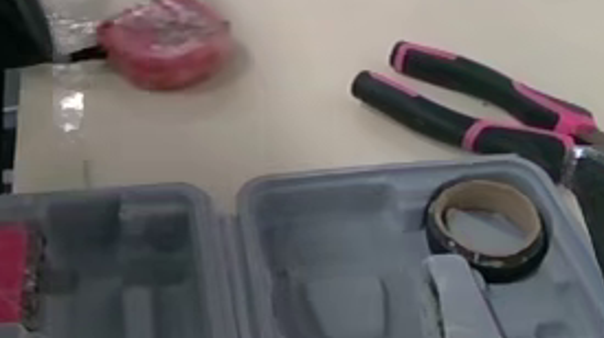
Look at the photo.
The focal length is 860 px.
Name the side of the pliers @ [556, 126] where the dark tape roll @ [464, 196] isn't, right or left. right
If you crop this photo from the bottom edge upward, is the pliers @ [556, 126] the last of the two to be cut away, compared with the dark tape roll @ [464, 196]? yes
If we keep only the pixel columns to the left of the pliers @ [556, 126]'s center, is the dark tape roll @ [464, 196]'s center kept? yes
